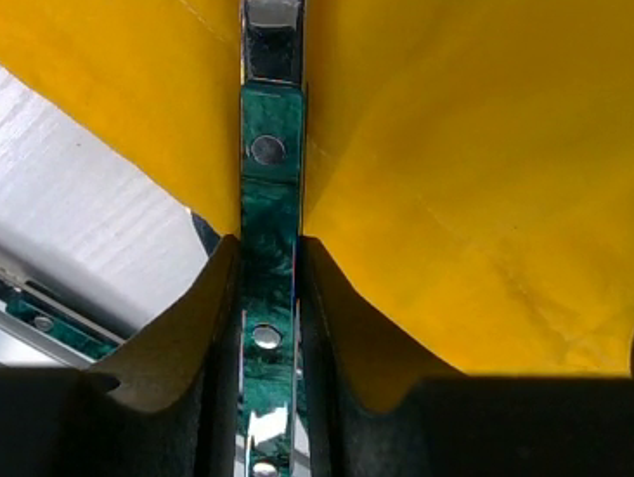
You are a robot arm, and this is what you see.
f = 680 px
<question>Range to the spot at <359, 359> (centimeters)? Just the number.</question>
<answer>8.6</answer>
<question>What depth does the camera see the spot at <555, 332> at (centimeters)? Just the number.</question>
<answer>21.0</answer>
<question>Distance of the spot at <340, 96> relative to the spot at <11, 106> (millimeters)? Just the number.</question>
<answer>86</answer>
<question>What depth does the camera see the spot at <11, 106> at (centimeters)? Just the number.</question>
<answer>17.0</answer>
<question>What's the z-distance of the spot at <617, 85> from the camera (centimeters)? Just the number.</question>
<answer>14.9</answer>
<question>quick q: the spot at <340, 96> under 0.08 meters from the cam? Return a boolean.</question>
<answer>false</answer>
